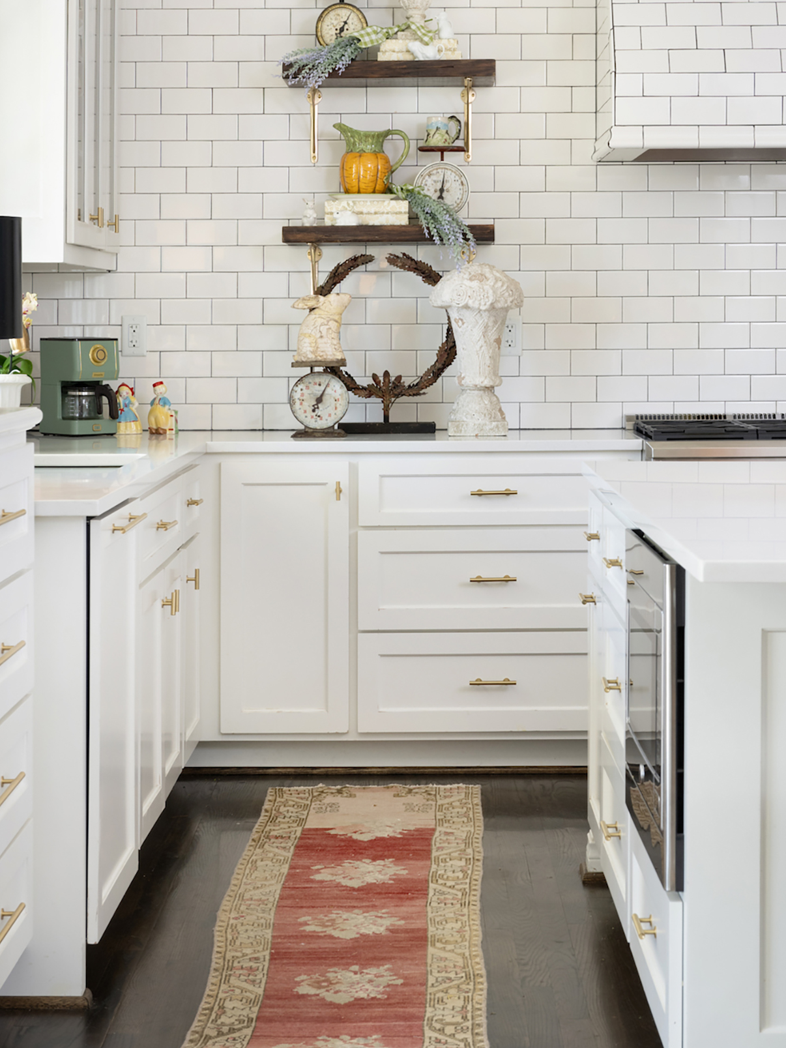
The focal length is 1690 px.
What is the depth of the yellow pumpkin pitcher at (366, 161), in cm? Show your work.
Endpoints: (343, 153), (408, 152)
True size ≈ 20.0 cm
Apparent size = √((408 − 343)² + (153 − 152)²) = 65 px
Depth = focal length × true size ÷ apparent size = 1690 × 20.0 ÷ 65 = 520.0 cm
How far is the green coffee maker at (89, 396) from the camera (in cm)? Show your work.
Endpoints: (81, 336), (81, 436)
True size ≈ 28.1 cm
Apparent size = 436 − 336 = 100 px
Depth = focal length × true size ÷ apparent size = 1690 × 28.1 ÷ 100 = 474.9 cm
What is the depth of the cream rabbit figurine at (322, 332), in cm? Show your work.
Endpoints: (331, 292), (331, 365)
True size ≈ 21.9 cm
Apparent size = 365 − 292 = 73 px
Depth = focal length × true size ÷ apparent size = 1690 × 21.9 ÷ 73 = 507.0 cm
